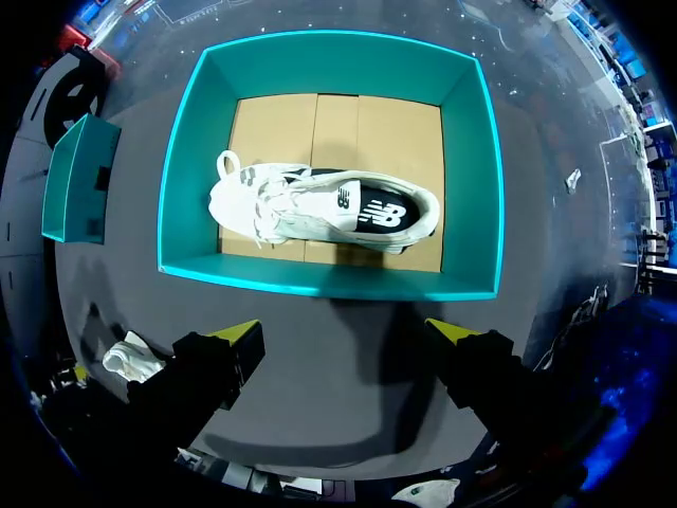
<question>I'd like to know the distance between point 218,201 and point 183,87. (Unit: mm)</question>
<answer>350 mm.</answer>
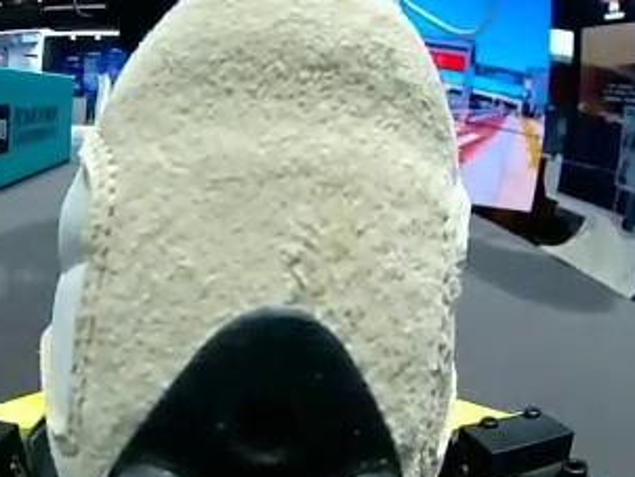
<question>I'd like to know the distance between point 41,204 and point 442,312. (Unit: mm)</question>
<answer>413 mm.</answer>
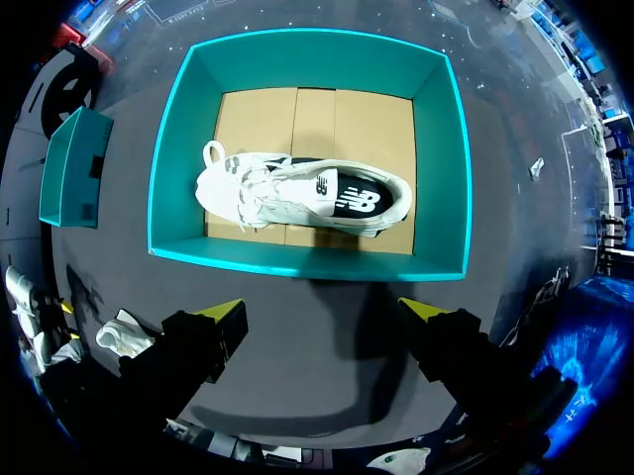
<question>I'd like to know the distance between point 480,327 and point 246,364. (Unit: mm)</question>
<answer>520 mm.</answer>
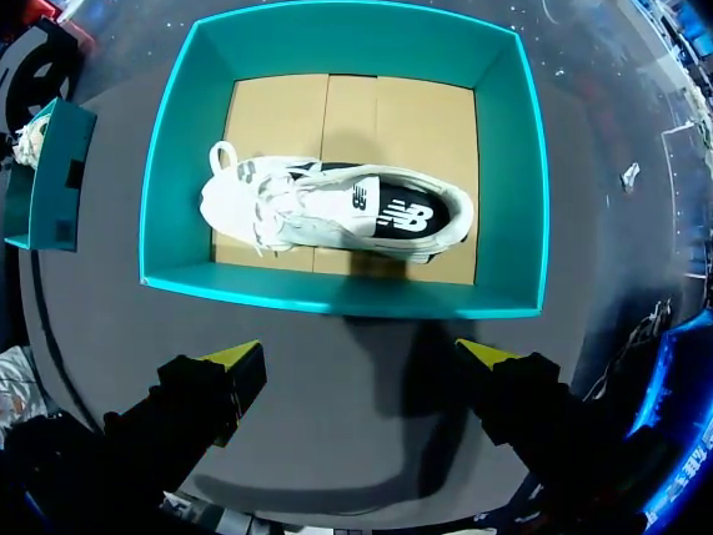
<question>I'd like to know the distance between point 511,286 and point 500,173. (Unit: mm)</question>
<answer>130 mm.</answer>
